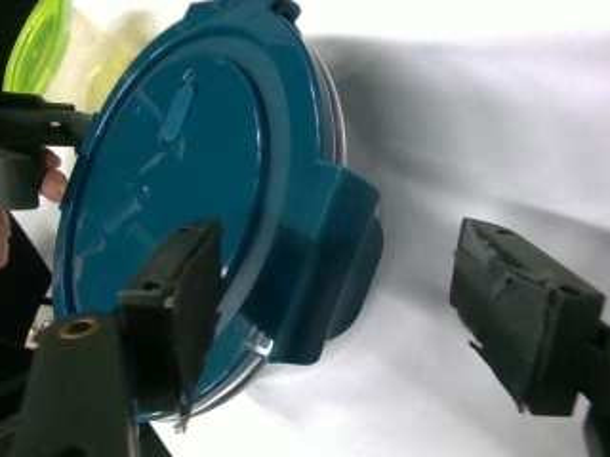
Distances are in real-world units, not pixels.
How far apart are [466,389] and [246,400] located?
0.318 feet

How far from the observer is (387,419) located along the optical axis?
145 millimetres

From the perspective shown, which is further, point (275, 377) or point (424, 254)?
point (275, 377)

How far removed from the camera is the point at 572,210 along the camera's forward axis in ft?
0.42

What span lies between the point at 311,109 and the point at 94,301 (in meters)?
0.12

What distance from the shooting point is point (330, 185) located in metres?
0.10

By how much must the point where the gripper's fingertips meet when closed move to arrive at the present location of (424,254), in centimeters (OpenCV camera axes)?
(3.7, 0.3, 3.9)

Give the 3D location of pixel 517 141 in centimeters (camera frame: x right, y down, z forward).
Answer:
(7.2, -2.9, 14.1)

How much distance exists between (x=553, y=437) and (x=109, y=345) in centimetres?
12.0

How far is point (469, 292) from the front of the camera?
9.4 cm

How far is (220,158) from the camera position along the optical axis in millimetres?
127

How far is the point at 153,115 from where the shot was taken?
6.27 inches

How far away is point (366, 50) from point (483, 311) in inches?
5.62

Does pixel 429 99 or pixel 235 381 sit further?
pixel 429 99

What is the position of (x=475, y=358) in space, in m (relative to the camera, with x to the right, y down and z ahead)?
(0.055, 0.042, 0.133)

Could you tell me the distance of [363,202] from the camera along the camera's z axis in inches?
4.12

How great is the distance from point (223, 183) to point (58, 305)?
0.11 m

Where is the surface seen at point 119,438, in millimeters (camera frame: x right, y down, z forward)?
(-21, 24, 46)

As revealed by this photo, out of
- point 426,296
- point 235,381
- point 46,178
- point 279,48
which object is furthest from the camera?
point 46,178

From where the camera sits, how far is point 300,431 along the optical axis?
0.17 metres

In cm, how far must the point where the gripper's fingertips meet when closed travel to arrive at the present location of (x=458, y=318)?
5.7

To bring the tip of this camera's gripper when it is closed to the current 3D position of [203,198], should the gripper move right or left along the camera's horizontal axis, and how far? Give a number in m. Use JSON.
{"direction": "left", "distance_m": 0.038}

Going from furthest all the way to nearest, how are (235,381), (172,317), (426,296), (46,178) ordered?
(46,178) → (426,296) → (235,381) → (172,317)

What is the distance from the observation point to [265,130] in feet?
0.39

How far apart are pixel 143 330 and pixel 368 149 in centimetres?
13.3

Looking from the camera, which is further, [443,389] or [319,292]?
[443,389]

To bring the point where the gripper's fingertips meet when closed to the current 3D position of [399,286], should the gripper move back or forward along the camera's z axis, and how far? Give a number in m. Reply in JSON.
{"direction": "forward", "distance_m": 0.042}
